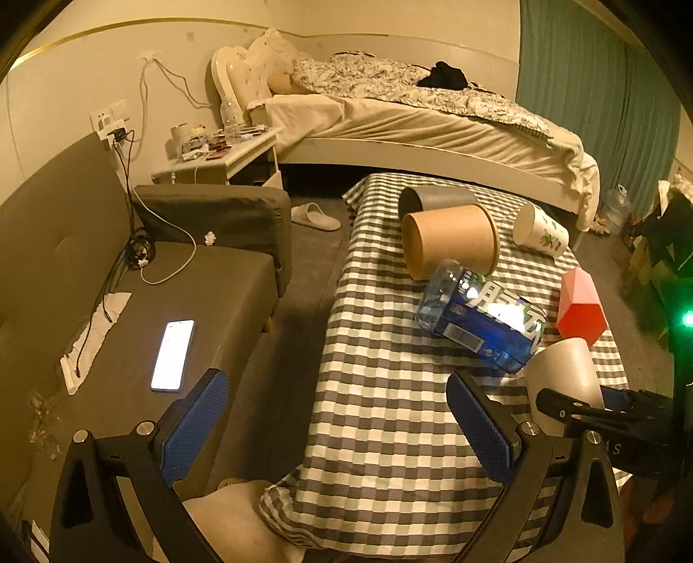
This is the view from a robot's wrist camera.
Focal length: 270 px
<question>In this photo, does the point at (443, 89) lie less than 800mm from the point the shot was taken from? Answer yes or no.</question>
<answer>No</answer>
<question>Give me the range from the camera to the point at (295, 131). A rough figure will do.</question>
<answer>Roughly 1104mm.</answer>
<question>What depth does the camera see the point at (401, 239) at? A rough figure will do.</question>
<answer>The camera is 344mm from the point at (401, 239).</answer>
<question>Let me know whether the point at (389, 504) is farther from the camera than 70mm. Answer yes or no.</question>
<answer>Yes</answer>
